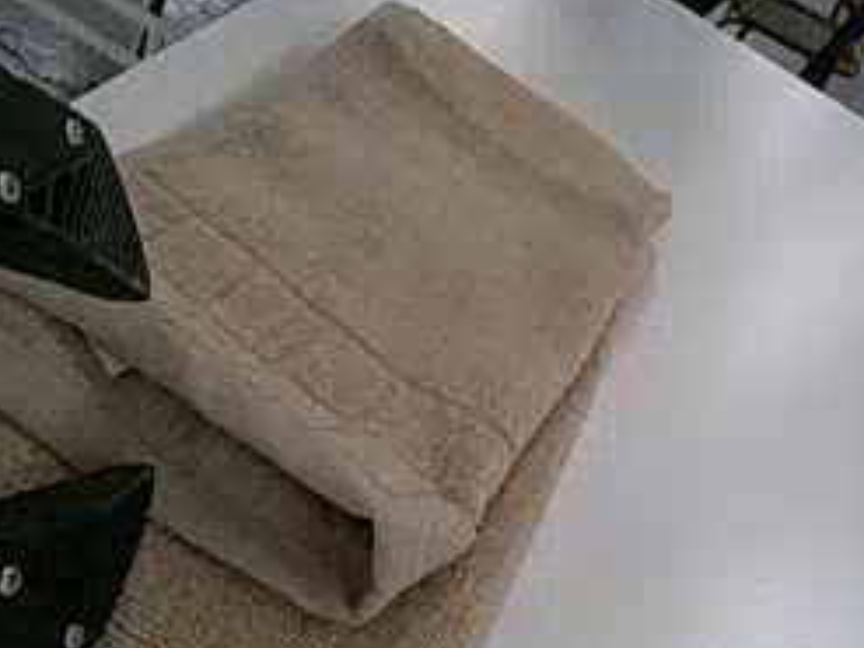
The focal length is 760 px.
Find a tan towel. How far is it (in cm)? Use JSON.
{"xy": [397, 229], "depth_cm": 29.7}
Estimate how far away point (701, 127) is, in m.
0.50
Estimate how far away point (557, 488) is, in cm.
26.4
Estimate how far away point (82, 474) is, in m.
0.18
